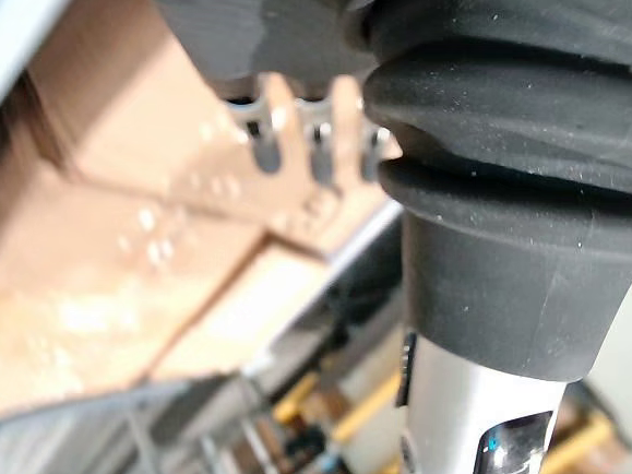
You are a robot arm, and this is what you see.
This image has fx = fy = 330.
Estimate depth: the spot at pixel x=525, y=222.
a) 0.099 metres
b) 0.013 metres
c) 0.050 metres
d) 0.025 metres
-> c
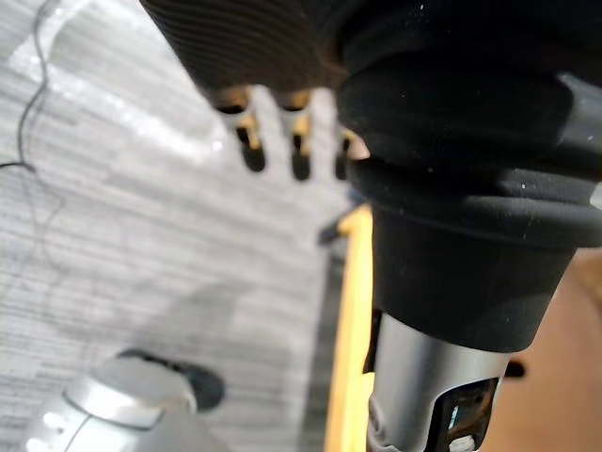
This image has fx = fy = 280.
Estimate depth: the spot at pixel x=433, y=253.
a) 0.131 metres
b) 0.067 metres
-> b
